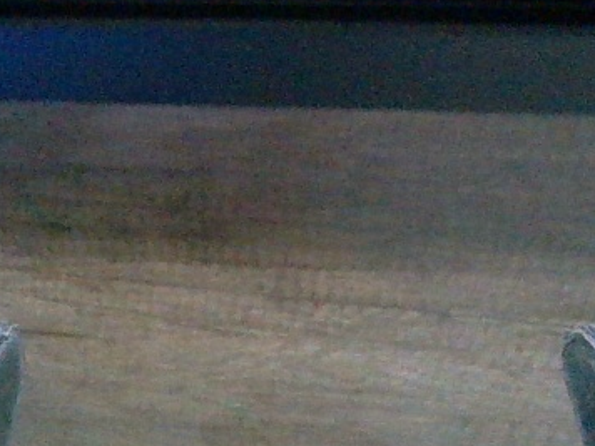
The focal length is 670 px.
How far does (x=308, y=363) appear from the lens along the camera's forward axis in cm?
26.5

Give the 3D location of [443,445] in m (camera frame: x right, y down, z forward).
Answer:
(0.060, 0.092, 0.286)

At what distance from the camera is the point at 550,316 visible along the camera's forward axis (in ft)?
0.82

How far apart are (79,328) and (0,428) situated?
175 mm

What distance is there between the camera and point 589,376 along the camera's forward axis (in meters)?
0.10

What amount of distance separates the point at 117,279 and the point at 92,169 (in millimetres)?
46

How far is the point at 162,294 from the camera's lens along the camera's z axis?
0.820 feet

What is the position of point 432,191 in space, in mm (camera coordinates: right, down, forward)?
(44, -11, 227)

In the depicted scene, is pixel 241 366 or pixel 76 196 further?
pixel 241 366

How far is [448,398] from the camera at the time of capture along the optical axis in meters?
0.27

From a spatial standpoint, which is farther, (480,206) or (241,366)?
(241,366)

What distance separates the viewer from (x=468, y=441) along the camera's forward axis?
0.932 feet

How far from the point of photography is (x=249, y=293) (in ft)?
0.82

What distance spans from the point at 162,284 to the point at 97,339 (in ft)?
0.13

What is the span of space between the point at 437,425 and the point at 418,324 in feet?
0.17

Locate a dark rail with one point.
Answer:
(234, 67)

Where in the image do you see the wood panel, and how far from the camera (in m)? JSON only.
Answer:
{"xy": [251, 294], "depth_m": 0.249}

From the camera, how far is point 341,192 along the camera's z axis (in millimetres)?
228
